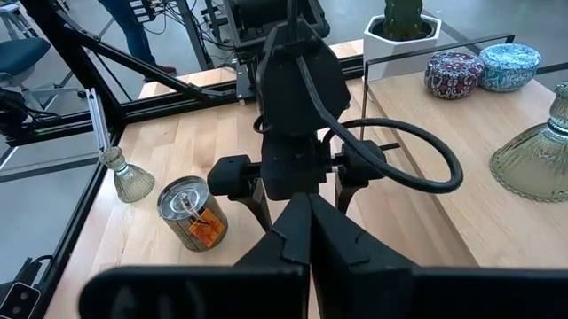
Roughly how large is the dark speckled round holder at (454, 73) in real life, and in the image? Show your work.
True size ≈ 6.2 cm
Edges: (447, 98), (459, 52)
Size in pixels = √((459 - 447)² + (98 - 52)²) = 48 px
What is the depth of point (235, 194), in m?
0.31
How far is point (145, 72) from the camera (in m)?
0.61
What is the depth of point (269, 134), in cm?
26.6
